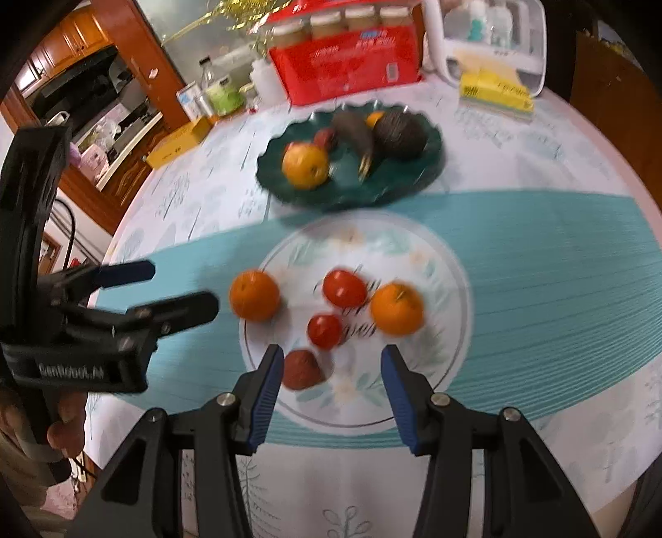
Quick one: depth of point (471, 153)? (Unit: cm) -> 25.7 cm.
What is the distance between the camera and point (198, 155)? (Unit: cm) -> 45.7 cm.
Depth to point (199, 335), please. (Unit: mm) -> 233 mm.
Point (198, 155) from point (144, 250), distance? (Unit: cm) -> 25.9 cm.
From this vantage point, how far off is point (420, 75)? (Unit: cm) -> 38.9 cm.
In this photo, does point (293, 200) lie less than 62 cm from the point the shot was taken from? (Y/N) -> Y.
